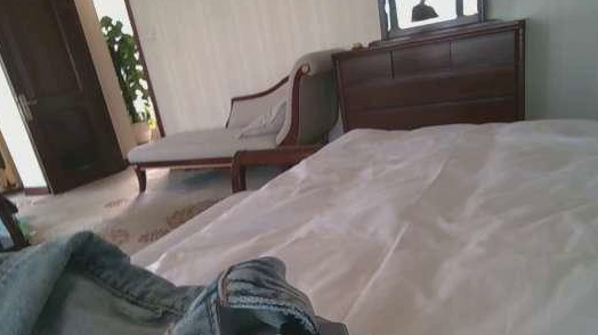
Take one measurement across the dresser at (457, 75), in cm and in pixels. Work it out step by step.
Real span ≈ 116.7 cm
Opposite edges: (337, 85), (524, 70)
Span in the image = √((524 − 337)² + (85 − 70)²) = 188 px
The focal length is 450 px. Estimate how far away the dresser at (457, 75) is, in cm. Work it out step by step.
Distance = focal length × real span ÷ span in the image = 450 × 116.7 ÷ 188 = 279.3 cm
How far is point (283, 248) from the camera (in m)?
0.766
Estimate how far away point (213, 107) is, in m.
4.304
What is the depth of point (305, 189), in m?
1.057
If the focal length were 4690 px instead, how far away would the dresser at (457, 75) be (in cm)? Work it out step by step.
Distance = focal length × real span ÷ span in the image = 4690 × 116.7 ÷ 188 = 2911.3 cm
